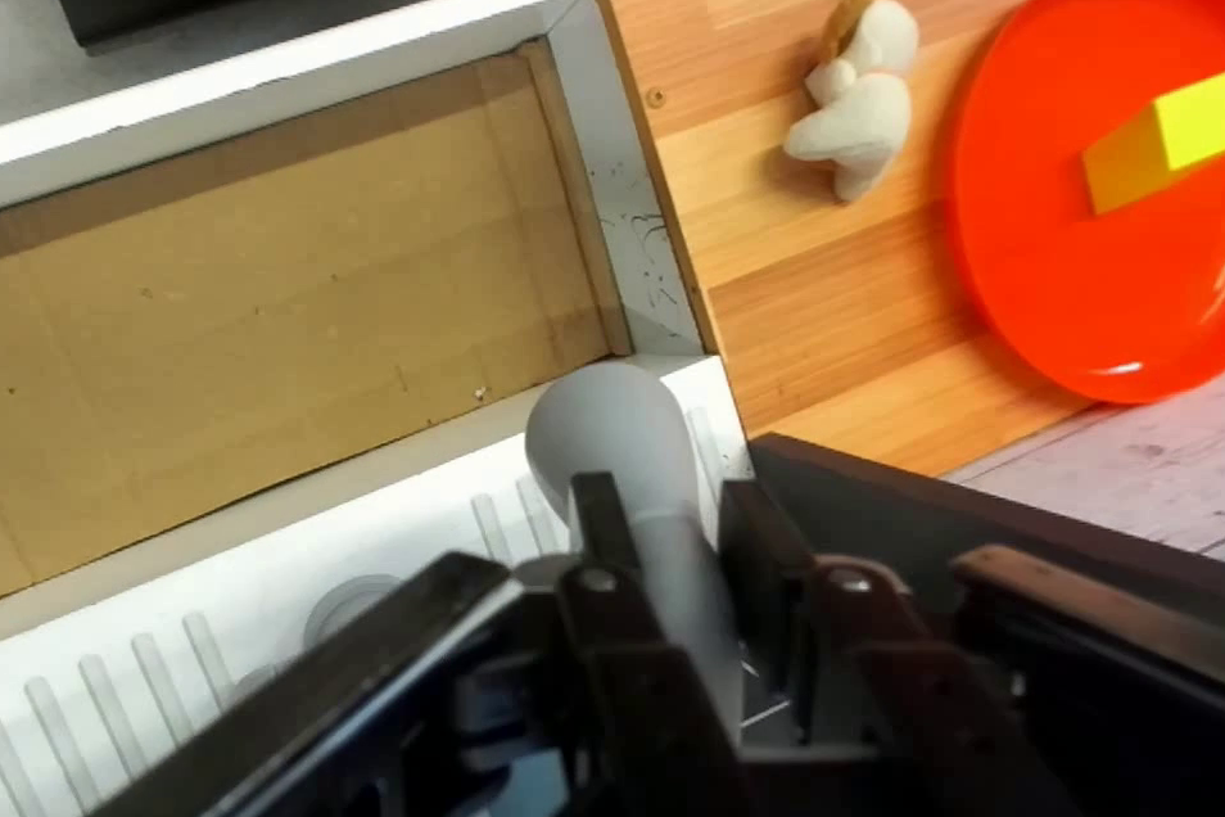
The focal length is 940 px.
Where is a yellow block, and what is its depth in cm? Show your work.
Position in the image: (1187, 127)
Opposite edges: (1146, 108), (1183, 174)
Apparent size = √((1183 - 1146)² + (174 - 108)²) = 76 px
Actual size ≈ 2.8 cm
Distance = focal length × actual size / apparent size = 940 × 2.8 / 76 = 34.6 cm
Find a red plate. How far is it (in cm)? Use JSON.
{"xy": [1130, 294], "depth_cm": 39.5}
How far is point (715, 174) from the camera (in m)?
0.361
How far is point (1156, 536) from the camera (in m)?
0.287
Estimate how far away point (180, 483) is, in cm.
43.6
